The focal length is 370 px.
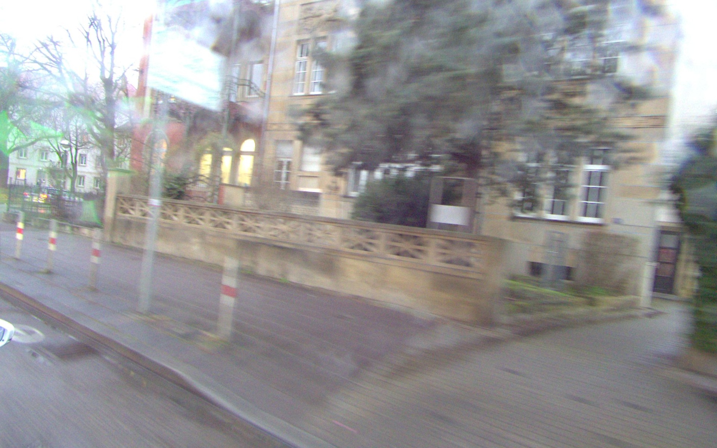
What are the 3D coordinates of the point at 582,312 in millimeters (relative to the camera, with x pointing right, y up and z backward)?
(4703, -1596, -7793)

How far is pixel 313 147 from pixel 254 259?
281cm

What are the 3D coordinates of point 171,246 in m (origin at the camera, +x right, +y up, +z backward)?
(-4.78, -0.32, -9.36)

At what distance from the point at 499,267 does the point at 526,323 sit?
136 centimetres

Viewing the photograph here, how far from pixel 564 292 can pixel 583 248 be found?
1623 mm

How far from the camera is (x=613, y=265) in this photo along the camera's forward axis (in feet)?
31.4

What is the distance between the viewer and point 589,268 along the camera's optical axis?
8.83 metres

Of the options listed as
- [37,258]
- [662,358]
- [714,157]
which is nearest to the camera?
[714,157]

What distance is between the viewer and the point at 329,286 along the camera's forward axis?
7226mm

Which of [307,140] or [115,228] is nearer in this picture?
[307,140]

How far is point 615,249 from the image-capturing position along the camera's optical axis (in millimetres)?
8939

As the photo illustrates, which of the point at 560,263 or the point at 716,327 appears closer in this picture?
the point at 716,327

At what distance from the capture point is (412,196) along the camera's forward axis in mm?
9646

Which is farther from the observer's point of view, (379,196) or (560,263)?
(560,263)

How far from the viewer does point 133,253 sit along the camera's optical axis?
30.2 ft

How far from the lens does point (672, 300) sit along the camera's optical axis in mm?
13738

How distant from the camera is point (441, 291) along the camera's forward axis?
6245 millimetres

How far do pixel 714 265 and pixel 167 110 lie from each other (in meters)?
6.90

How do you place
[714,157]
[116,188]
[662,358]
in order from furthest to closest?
[116,188] → [662,358] → [714,157]

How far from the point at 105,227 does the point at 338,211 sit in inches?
266

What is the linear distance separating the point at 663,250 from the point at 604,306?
1012 cm

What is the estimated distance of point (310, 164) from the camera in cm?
1495

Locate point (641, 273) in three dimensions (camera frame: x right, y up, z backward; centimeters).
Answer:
(752, -100, -984)
